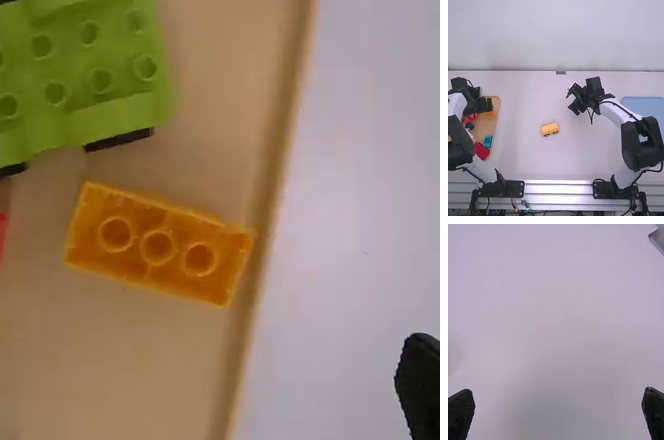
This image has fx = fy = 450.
Measured left/right from the fingertips, the yellow-orange brick at (157, 249) sits 1 cm left.
Moving straight along its axis, the tool tip reaches the level of the yellow-orange brick at (157, 249) after 8 cm.
